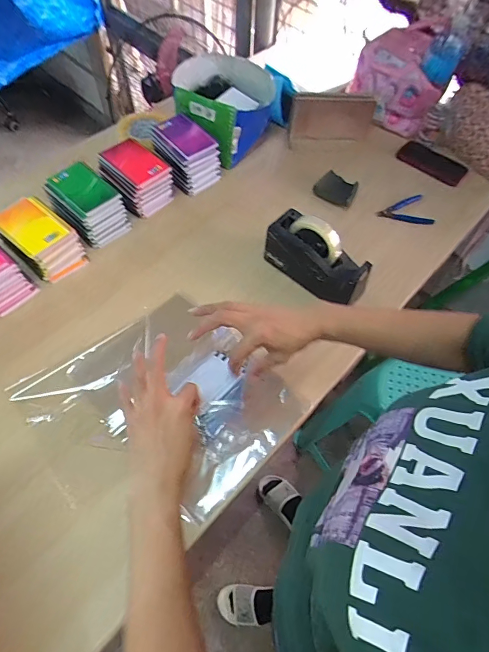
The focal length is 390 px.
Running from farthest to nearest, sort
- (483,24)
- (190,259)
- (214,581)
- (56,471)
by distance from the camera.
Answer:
(214,581) → (483,24) → (190,259) → (56,471)

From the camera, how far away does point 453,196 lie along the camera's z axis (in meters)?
1.053

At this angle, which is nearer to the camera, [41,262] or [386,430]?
[386,430]

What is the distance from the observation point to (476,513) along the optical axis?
0.229m

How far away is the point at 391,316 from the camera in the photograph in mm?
502

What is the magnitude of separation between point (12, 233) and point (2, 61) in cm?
149.3

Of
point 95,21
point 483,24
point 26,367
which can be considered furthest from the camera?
point 95,21

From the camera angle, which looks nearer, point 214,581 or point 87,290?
point 87,290

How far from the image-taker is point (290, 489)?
58.41 inches

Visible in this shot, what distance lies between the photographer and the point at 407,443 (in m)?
0.284

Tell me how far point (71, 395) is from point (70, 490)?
0.506 feet

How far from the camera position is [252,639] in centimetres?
127.2

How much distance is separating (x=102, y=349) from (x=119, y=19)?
214.5cm

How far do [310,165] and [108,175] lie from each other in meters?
0.560

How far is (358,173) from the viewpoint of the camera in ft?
3.800

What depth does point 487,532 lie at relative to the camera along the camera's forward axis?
0.717ft

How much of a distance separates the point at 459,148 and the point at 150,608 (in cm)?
126.6

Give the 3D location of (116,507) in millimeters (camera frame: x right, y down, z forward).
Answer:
(-195, 277, 591)

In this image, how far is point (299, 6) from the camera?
1.279 metres

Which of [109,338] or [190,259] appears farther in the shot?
[190,259]

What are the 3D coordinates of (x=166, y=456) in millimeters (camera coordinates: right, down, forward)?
(-79, 132, 396)

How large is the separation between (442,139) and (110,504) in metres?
1.235

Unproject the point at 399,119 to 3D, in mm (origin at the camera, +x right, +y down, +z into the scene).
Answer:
(446, -592, 1114)
